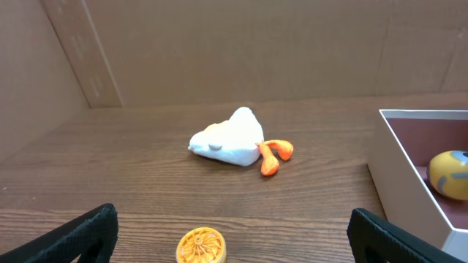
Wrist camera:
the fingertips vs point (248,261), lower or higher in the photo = Higher
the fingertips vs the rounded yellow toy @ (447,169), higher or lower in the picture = Lower
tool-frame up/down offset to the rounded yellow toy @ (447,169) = Down by 86 millimetres
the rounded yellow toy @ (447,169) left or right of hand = Right
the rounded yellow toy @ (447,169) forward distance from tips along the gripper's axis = 155 millimetres
